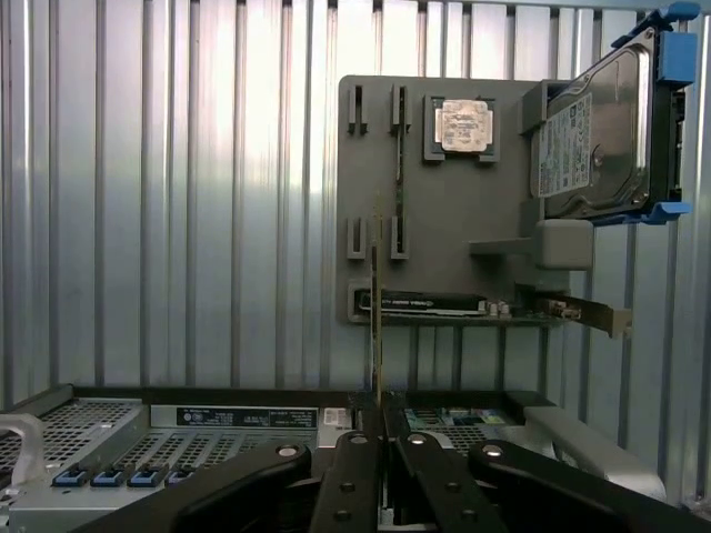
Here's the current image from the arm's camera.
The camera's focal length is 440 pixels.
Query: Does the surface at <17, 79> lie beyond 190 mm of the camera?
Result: yes
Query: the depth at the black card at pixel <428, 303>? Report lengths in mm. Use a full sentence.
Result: In camera coordinates, the black card at pixel <428, 303> has a depth of 309 mm.
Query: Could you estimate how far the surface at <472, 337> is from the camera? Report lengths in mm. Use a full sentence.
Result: The depth of the surface at <472, 337> is 395 mm.
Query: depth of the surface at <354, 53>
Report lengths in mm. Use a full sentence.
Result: Seen from the camera, the surface at <354, 53> lies at a depth of 382 mm.
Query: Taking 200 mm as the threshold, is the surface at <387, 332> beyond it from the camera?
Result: yes
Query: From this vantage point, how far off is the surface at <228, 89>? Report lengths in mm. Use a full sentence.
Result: From the viewpoint of this photo, the surface at <228, 89> is 378 mm away.
